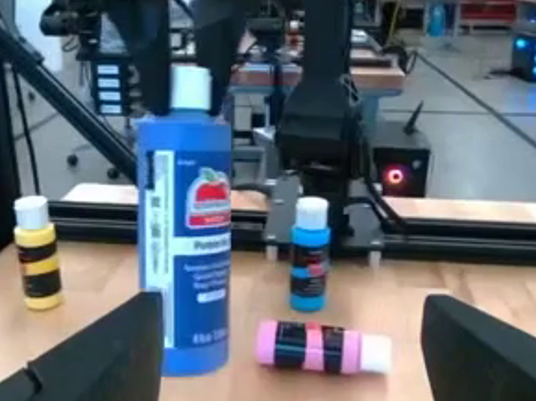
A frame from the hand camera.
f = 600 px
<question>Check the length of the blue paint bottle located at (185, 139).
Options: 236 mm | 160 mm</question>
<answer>160 mm</answer>
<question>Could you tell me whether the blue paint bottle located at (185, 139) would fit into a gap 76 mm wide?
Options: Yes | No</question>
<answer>Yes</answer>
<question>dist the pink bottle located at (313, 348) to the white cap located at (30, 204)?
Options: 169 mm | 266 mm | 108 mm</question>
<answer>266 mm</answer>
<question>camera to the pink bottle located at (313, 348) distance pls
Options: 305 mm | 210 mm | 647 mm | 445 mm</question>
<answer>445 mm</answer>
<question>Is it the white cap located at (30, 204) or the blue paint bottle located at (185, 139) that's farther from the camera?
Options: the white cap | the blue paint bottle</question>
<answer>the white cap</answer>
